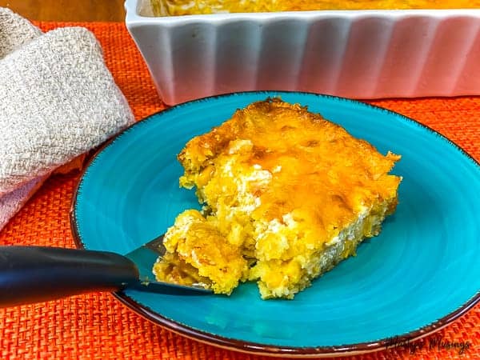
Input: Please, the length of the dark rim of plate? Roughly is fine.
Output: Approx. 8 inches.
